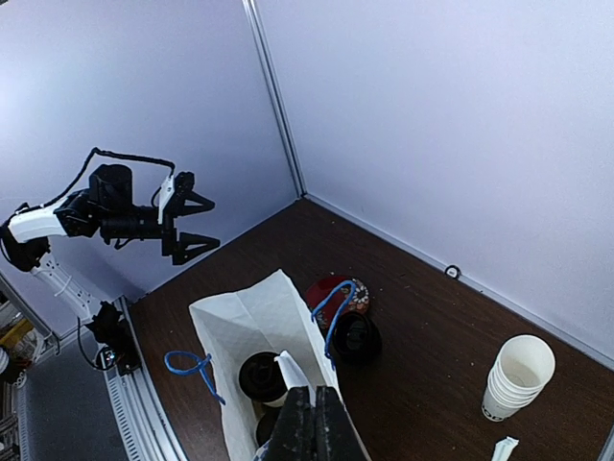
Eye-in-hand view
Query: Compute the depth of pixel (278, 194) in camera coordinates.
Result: ~1147 millimeters.
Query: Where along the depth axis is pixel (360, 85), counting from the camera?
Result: ~695 millimeters.
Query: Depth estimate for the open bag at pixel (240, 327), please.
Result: ~496 millimeters.
